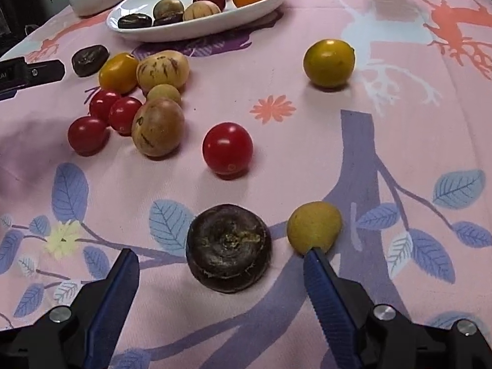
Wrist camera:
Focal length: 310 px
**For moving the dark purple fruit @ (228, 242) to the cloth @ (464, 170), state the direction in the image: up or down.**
up

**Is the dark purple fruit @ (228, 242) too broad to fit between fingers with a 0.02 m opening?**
Yes.

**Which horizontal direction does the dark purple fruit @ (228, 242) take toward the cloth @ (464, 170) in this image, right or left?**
right

